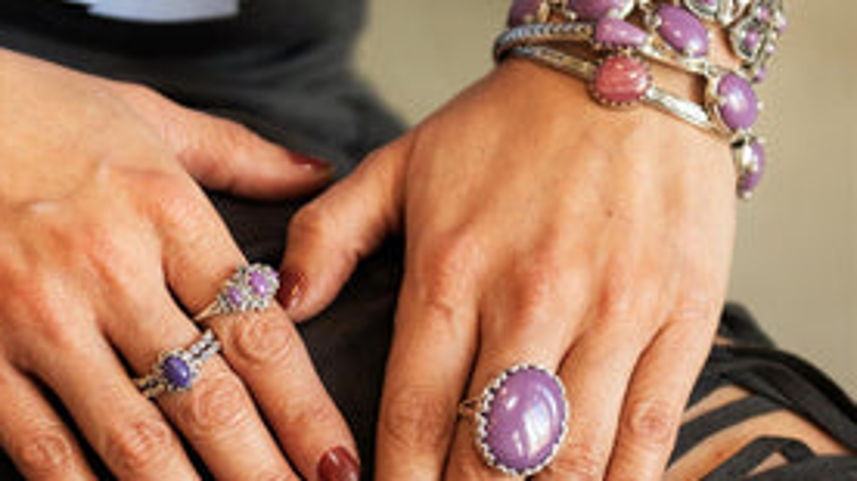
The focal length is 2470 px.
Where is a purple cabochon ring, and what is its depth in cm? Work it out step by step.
Position in the image: (520, 420)
Opposite edges: (507, 473), (535, 367)
Size in the image = √((535 - 507)² + (473 - 367)²) = 110 px
Actual size ≈ 2.5 cm
Distance from the camera = focal length · actual size / size in the image = 2470 · 2.5 / 110 = 56.1 cm
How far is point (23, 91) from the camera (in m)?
0.60
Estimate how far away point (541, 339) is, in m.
0.58
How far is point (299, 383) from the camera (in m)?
0.57
